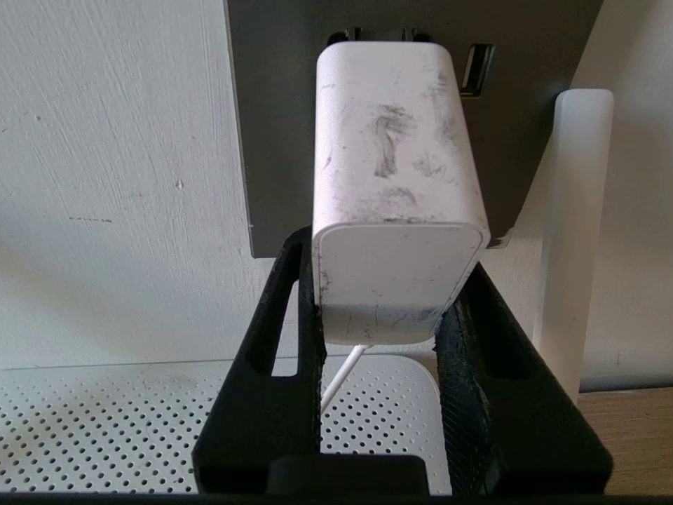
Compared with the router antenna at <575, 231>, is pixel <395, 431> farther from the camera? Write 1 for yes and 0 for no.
1
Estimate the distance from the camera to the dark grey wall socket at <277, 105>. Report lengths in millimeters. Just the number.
121
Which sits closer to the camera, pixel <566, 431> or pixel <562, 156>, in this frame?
pixel <566, 431>
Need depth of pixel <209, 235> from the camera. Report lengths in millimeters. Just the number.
161
